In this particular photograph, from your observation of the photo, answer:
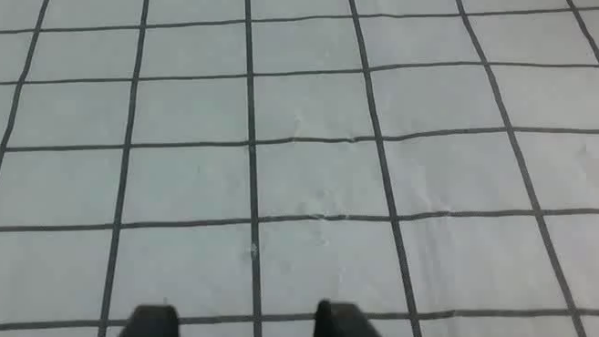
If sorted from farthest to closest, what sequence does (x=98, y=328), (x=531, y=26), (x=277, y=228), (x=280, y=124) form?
(x=531, y=26) > (x=280, y=124) > (x=277, y=228) > (x=98, y=328)

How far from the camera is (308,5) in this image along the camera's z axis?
38.3 centimetres

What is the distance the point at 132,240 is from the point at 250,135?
6.7 cm

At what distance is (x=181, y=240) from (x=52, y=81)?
0.354ft

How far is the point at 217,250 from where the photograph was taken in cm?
27.9

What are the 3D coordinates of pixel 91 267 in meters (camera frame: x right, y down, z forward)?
(-0.070, 0.033, 0.272)

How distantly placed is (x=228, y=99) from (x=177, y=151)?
0.117 feet

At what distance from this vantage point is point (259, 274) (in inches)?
10.70

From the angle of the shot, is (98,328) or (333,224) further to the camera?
(333,224)

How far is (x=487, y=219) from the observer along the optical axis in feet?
0.956

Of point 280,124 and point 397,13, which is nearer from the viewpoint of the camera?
point 280,124

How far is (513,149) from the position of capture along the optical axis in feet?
1.036

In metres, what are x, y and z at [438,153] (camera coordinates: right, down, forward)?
(0.051, -0.006, 0.314)

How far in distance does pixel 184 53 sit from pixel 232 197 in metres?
0.089

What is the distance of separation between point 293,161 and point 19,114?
114mm

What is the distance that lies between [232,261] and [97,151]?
0.076m

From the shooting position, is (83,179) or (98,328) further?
(83,179)

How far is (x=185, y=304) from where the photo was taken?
0.263 meters

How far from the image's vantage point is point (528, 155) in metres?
0.313

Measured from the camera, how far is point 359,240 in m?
0.283

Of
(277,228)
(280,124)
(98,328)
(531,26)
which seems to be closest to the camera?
(98,328)

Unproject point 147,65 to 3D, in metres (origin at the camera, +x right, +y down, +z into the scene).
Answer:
(-0.066, -0.045, 0.350)

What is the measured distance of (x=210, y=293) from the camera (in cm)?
26.6
